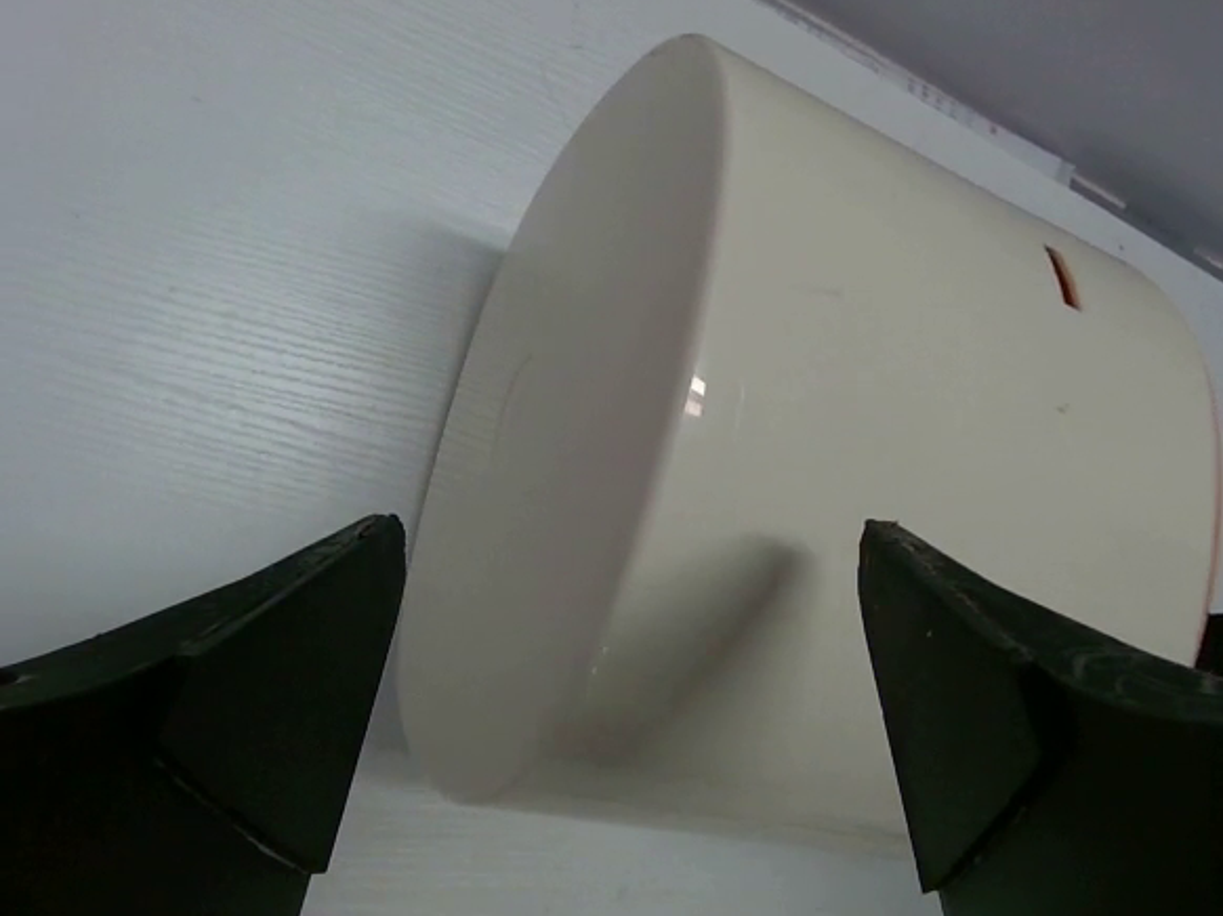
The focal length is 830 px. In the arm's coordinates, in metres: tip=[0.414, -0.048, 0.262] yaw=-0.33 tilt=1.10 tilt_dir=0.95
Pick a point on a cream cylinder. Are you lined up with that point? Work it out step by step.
Cream cylinder: at (763, 332)
Going straight down, the gripper lands at: (597, 539)
Offset right in the picture ~ 0.029 m
Offset up in the picture ~ 0.042 m
Picture right, in the arm's axes = (cos(yaw), sin(yaw)) = (cos(-0.33), sin(-0.33)) = (0.946, -0.324)
Picture up, in the arm's axes = (-sin(yaw), cos(yaw)) = (0.324, 0.946)
Move = offset right * picture right + offset up * picture up = 0.029 * (0.946, -0.324) + 0.042 * (0.324, 0.946) = (0.041, 0.030) m
Target = tip + move = (0.414, -0.048) + (0.041, 0.030) = (0.455, -0.018) m
Distance to move = sqrt(0.041**2 + 0.030**2) = 0.051 m
Lined up (within 0.02 m)? 0.051 >= 0.02, so no
